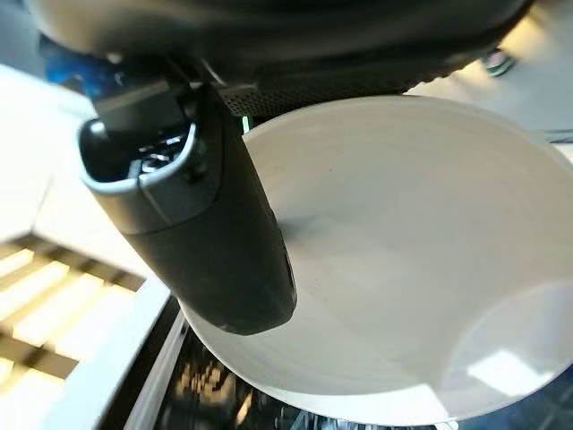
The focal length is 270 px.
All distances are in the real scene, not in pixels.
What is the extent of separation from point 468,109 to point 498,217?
0.05 m

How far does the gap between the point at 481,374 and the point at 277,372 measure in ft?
0.35

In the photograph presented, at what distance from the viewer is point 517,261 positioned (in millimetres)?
121

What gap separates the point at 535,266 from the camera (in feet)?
0.39

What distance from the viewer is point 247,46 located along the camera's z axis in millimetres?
48

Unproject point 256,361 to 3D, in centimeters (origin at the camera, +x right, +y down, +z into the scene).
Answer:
(-1.6, 7.7, 15.1)

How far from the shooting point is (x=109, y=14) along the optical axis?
40mm

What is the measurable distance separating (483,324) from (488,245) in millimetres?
44

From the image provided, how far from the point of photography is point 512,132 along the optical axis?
0.09 meters

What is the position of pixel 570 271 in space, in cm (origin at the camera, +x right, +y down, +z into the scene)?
(11.8, 2.0, 11.0)

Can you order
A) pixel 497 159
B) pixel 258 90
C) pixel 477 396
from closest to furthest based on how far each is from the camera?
pixel 258 90 → pixel 497 159 → pixel 477 396

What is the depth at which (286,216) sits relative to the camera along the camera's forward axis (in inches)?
4.90

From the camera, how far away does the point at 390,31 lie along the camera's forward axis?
49 mm

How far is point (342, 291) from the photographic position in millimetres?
147

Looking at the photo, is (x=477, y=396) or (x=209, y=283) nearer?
(x=209, y=283)

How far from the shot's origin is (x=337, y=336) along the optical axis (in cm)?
15.8

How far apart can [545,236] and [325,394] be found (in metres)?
0.13

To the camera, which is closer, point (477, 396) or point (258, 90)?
point (258, 90)

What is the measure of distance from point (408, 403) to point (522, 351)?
6.4 centimetres

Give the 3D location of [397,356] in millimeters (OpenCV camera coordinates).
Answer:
(65, 77, 156)

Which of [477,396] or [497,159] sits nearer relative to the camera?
[497,159]

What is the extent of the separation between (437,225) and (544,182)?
4.0 centimetres

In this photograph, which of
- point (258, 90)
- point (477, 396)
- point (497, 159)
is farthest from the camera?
point (477, 396)
